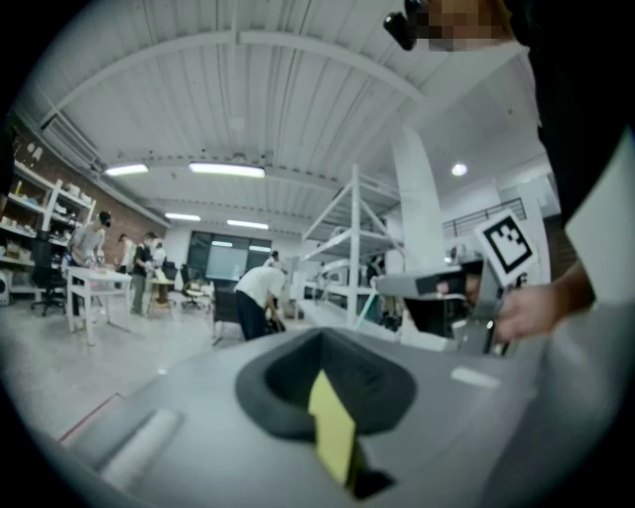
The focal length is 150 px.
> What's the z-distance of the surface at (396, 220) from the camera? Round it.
Around 254 inches.
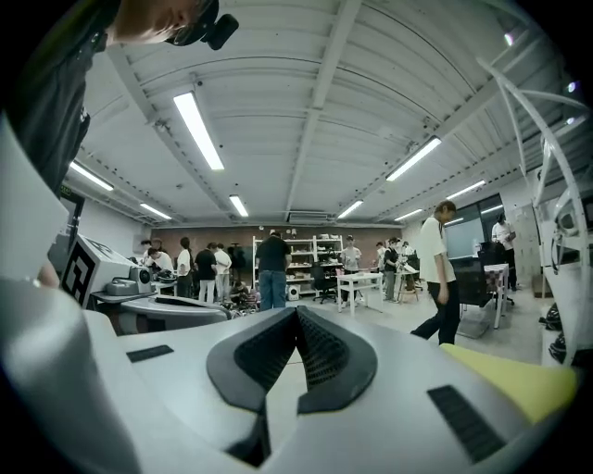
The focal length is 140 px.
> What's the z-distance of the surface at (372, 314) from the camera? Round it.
Around 92 inches.
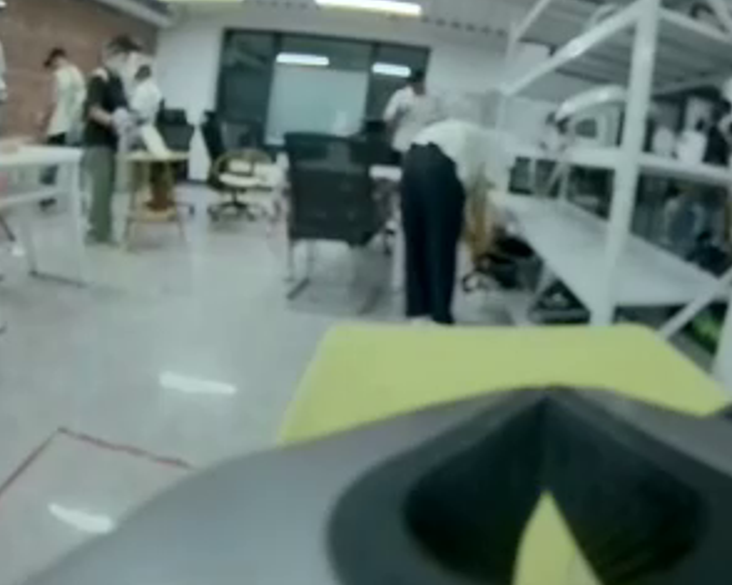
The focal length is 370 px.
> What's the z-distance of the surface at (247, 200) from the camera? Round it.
Around 179 inches.
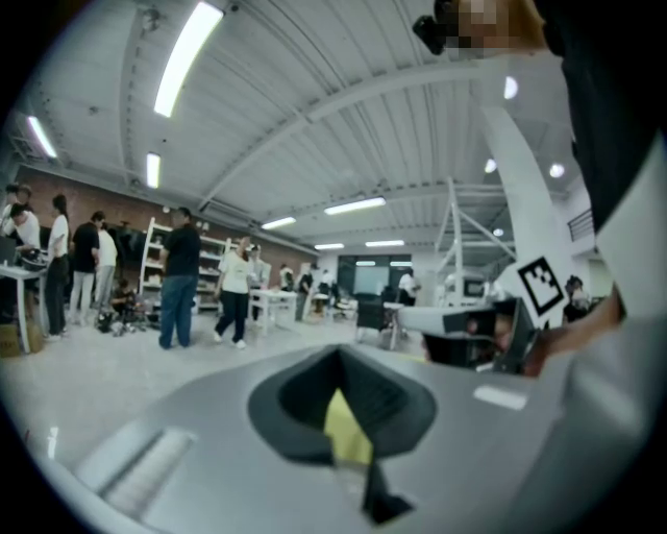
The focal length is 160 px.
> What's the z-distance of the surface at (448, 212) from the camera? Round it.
Around 51 inches.
